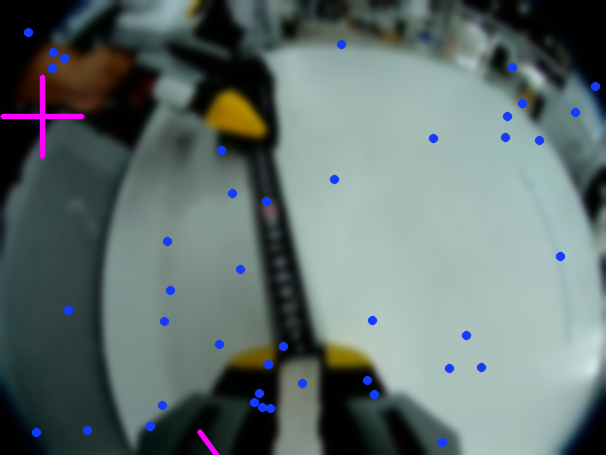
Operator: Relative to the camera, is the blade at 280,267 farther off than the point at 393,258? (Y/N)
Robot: N.
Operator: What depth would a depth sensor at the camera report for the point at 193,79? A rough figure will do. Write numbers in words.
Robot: Thirteen centimetres.
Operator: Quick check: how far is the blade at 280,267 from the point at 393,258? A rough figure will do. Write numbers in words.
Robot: Eight centimetres.
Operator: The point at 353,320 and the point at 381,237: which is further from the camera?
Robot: The point at 381,237.
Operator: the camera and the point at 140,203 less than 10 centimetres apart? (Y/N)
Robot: N.
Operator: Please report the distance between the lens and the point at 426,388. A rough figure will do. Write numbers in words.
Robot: Ten centimetres.
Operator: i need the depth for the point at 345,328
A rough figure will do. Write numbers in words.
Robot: Twelve centimetres.
